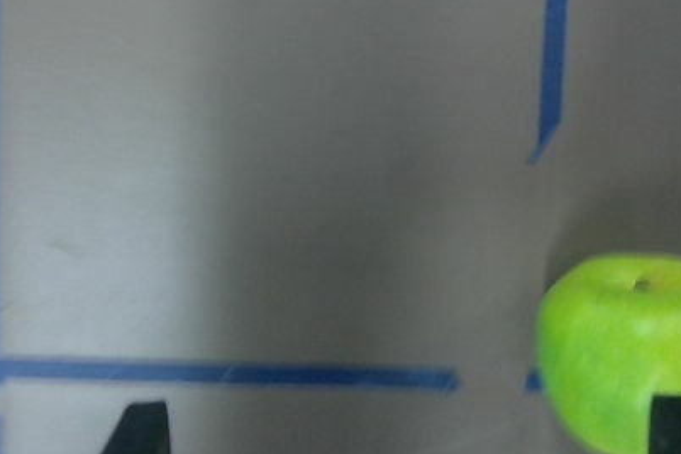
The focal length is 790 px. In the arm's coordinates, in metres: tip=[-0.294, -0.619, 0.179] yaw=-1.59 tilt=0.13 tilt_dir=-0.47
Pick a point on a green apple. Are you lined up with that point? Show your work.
Green apple: at (634, 326)
Going straight down, the gripper lands at: (352, 264)
Offset right in the picture ≈ 0.100 m
Offset up in the picture ≈ -0.015 m
Picture right, in the arm's axes = (cos(yaw), sin(yaw)) = (cos(-1.59), sin(-1.59)) = (-0.019, -1.000)
Picture up, in the arm's axes = (-sin(yaw), cos(yaw)) = (1.000, -0.019)
Move = offset right * picture right + offset up * picture up = 0.100 * (-0.019, -1.000) + (-0.015) * (1.000, -0.019) = (-0.017, -0.100) m
Target = tip + move = (-0.294, -0.619) + (-0.017, -0.100) = (-0.311, -0.719) m
Length of the move = sqrt((-0.017)^2 + (-0.100)^2) = 0.101 m
Lined up (within 0.02 m)? 0.101 >= 0.02, so no
